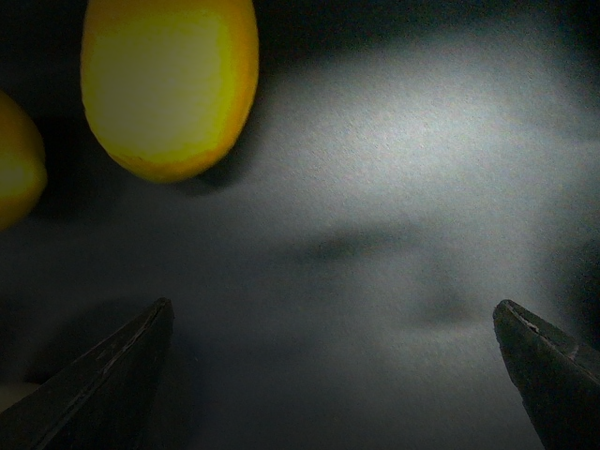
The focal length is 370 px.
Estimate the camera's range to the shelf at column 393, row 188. 15.9cm
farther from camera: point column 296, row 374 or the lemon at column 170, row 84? point column 296, row 374
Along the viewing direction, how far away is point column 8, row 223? 14.8cm
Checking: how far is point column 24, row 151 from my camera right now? 14.4cm
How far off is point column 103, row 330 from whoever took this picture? 17.4cm
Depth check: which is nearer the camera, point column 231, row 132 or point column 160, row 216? point column 231, row 132
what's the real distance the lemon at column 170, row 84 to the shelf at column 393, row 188 9.6cm
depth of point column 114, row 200 17.2cm
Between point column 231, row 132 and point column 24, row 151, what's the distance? 8.3cm
